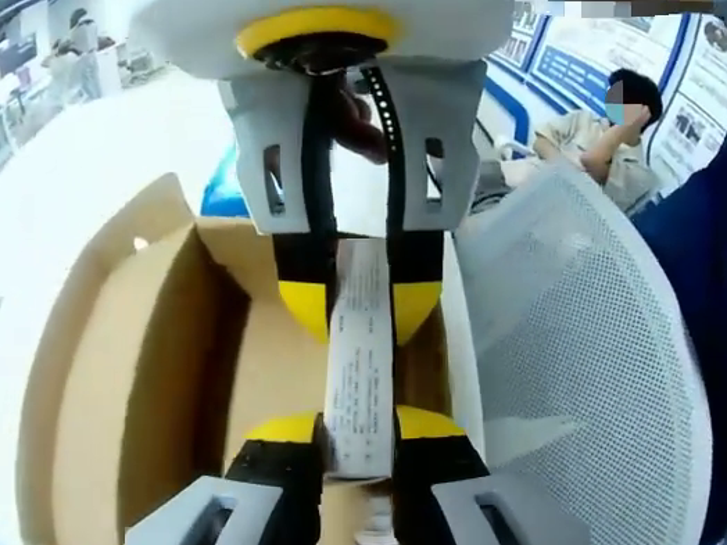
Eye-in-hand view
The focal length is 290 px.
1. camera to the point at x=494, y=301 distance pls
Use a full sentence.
Judging by eye, the point at x=494, y=301 is 268 mm from the camera.
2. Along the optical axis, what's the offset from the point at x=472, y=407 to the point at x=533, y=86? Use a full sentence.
The range offset of the point at x=533, y=86 beyond the point at x=472, y=407 is 1395 mm.
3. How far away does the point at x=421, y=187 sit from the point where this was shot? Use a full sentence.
From the lens, the point at x=421, y=187 is about 96 mm away.
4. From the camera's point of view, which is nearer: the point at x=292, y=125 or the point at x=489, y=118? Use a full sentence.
Looking at the point at x=292, y=125 and the point at x=489, y=118, what sits nearer the lens is the point at x=292, y=125.
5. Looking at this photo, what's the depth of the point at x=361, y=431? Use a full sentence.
Looking through the camera, the point at x=361, y=431 is about 105 mm away.
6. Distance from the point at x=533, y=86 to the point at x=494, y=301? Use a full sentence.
In the real scene, the point at x=494, y=301 and the point at x=533, y=86 are separated by 2284 mm, point to point.
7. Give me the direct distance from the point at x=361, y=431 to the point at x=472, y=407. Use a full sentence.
The Euclidean distance from the point at x=361, y=431 to the point at x=472, y=407 measures 148 mm.
